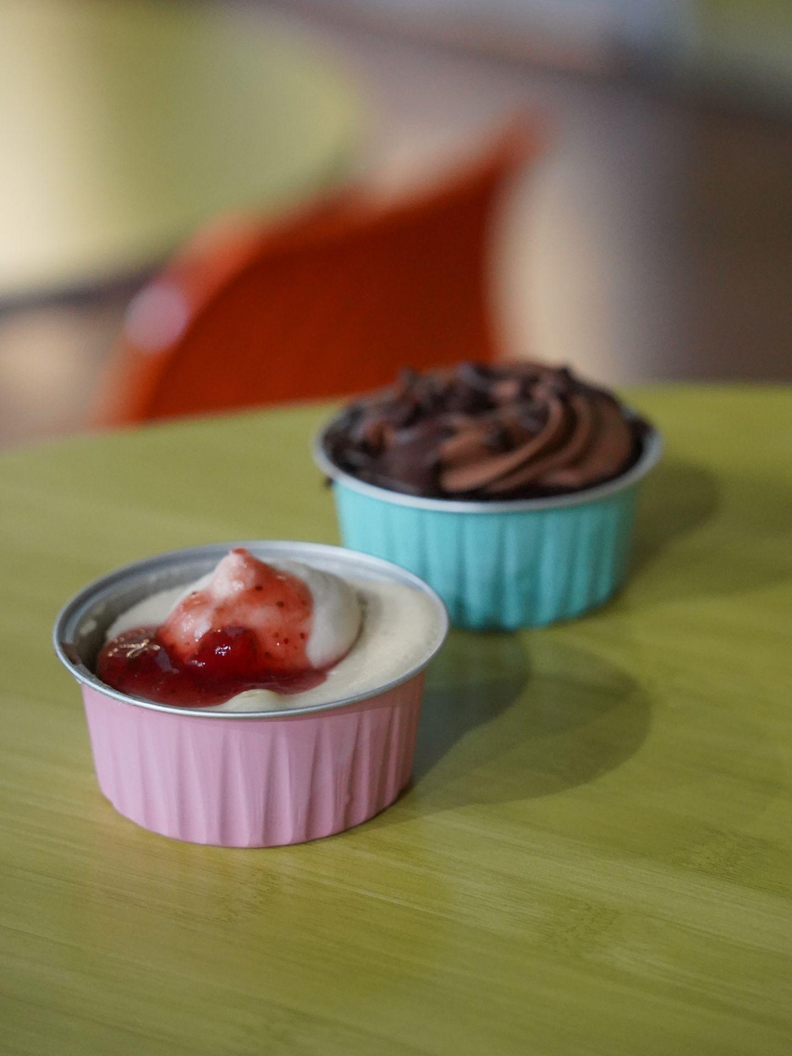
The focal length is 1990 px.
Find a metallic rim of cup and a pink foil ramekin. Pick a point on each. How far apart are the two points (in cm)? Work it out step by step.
Metallic rim of cup: pixel (218, 553), depth ~ 45.2 cm
Pink foil ramekin: pixel (243, 747), depth ~ 39.2 cm
Difference in the image plane ~ 3.9 cm
Depth difference = 45.2 - 39.2 = 6.0 cm
Straight-line distance = sqrt(difference in the image plane**2 + depth difference**2) = sqrt(3.9**2 + 6.0**2) = 7.2 cm
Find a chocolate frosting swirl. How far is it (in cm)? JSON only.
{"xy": [486, 435], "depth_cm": 47.9}
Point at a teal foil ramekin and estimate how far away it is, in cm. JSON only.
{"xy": [501, 545], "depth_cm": 47.9}
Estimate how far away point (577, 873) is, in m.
0.398
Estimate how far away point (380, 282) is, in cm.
71.2
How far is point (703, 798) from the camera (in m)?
0.419
